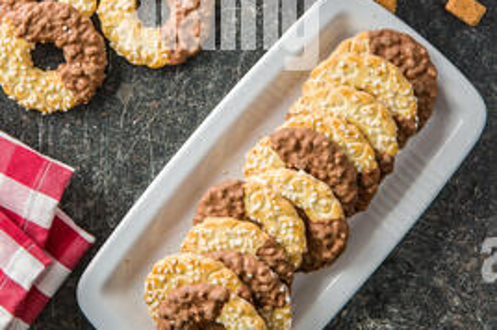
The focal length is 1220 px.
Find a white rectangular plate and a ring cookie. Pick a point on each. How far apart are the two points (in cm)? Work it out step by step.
White rectangular plate: at (227, 160), depth: about 65.6 cm
Ring cookie: at (253, 247), depth: about 61.2 cm
Gap in the image plane: about 4.1 cm
Depth gap = 65.6 - 61.2 = 4.4 cm
Distance = sqrt(gap in the image plane^2 + depth gap^2) = sqrt(4.1^2 + 4.4^2) = 6.0 cm
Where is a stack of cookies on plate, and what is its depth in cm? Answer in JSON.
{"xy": [290, 204], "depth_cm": 61.9}
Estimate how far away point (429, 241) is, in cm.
67.5
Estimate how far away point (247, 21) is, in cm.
67.2
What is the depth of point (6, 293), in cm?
64.6
